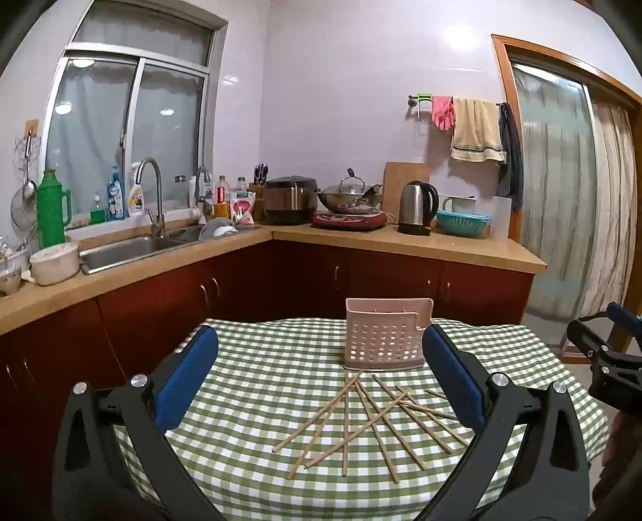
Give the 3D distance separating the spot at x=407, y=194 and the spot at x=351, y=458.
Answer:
0.981 metres
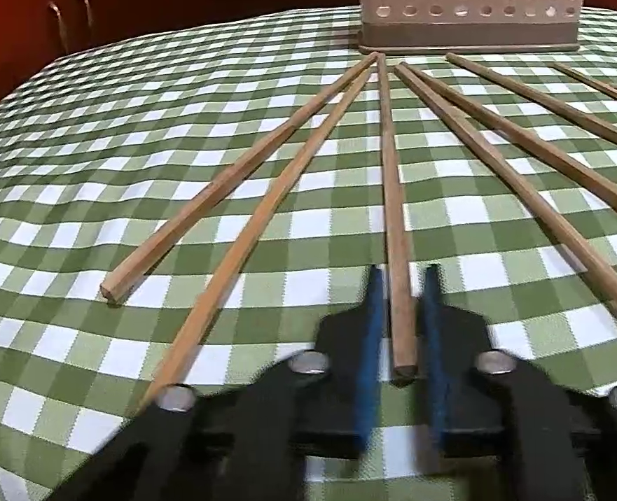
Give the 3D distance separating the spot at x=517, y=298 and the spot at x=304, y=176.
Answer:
0.103 metres
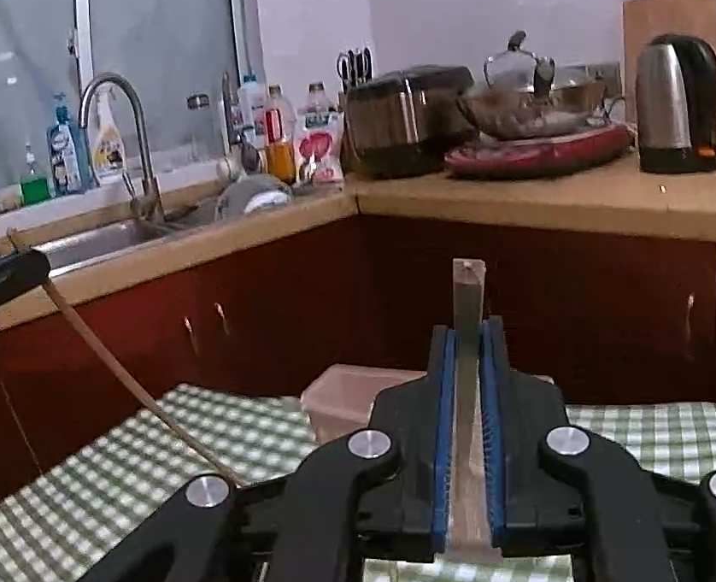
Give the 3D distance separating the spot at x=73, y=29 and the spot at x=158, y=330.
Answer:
1.017 metres
